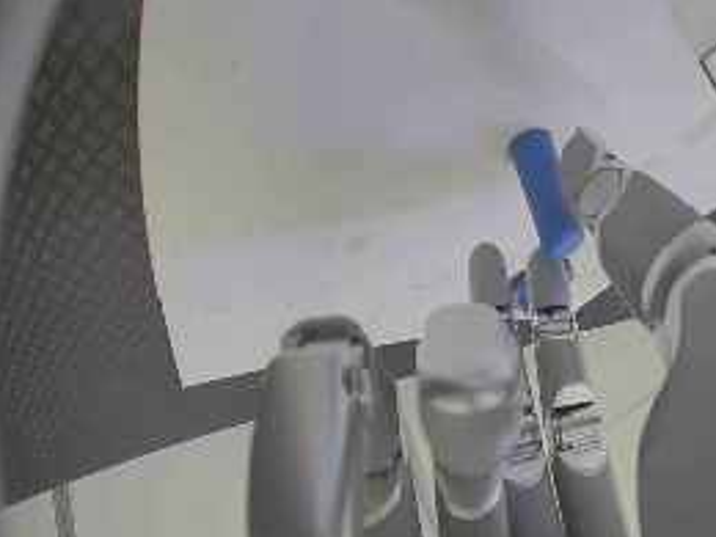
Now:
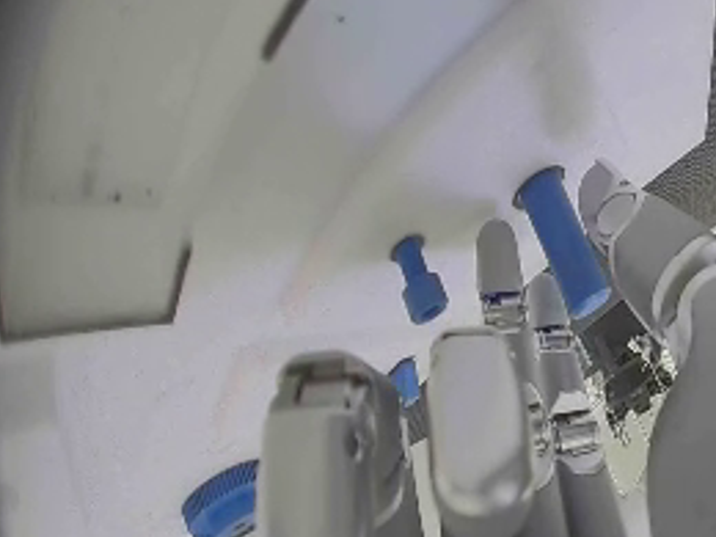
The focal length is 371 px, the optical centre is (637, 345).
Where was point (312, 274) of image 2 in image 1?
[715, 116]
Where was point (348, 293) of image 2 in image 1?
[713, 136]
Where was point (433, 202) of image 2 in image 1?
out of view
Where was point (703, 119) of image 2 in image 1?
out of view
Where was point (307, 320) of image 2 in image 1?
[689, 145]
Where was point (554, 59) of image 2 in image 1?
out of view
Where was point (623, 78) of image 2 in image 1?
out of view
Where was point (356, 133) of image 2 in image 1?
out of view
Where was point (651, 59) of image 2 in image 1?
out of view
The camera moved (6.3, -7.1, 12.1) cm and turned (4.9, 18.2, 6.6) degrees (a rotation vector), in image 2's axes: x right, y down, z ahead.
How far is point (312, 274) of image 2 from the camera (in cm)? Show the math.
Match in image 1: (715, 116)
Lens distortion: too large to triangulate
Depth by eye: about 8.2 cm
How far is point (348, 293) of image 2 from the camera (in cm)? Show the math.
Match in image 1: (713, 136)
Lens distortion: too large to triangulate
Depth by eye: about 10.2 cm
